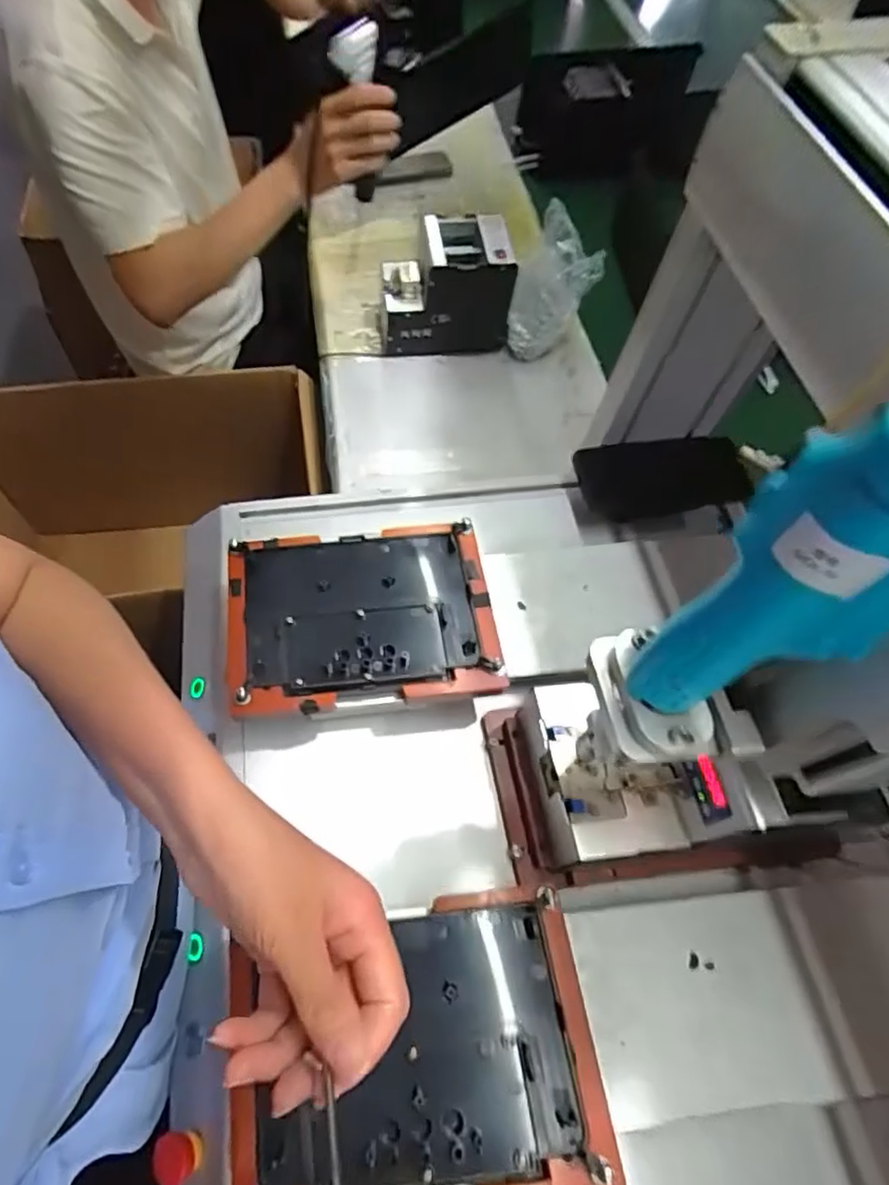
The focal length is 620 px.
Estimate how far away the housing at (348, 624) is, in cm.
51.3
